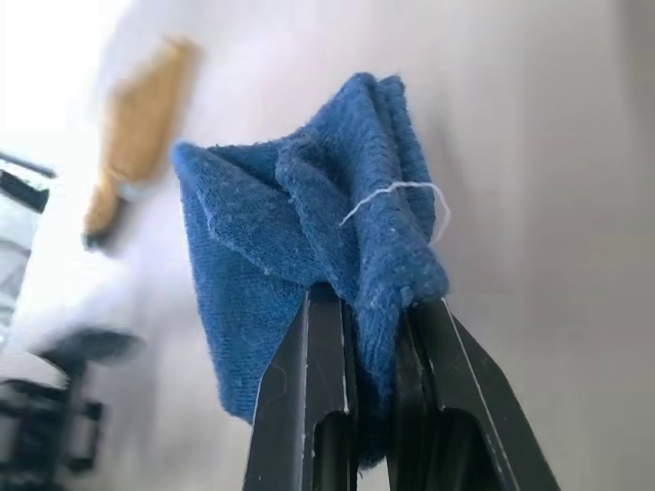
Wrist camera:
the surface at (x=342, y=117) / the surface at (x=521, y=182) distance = 6.8 centimeters.
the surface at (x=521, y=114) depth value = 14.2 centimeters.
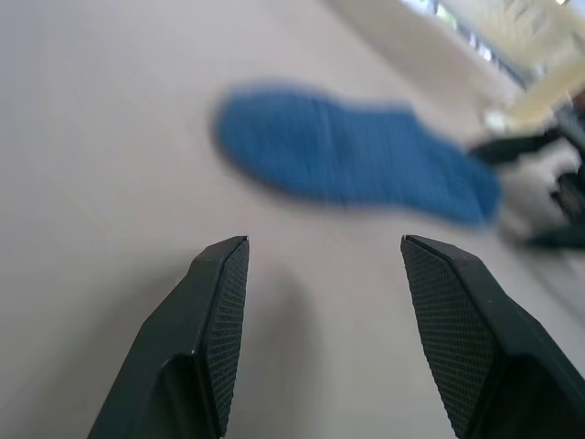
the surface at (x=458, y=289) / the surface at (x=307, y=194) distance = 8.3 centimeters.
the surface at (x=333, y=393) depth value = 9.9 centimeters.
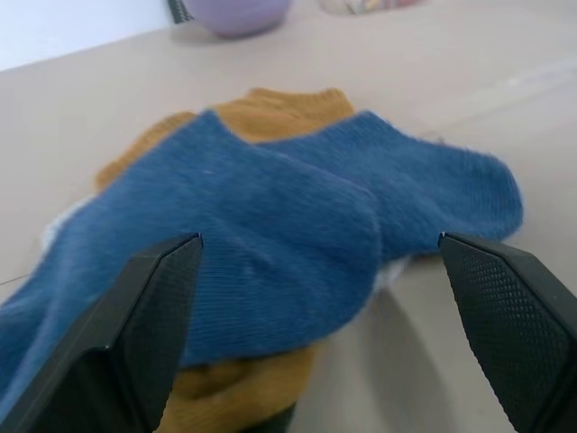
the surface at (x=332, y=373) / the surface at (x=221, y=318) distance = 3.9 centimeters.
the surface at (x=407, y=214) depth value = 12.8 centimeters.
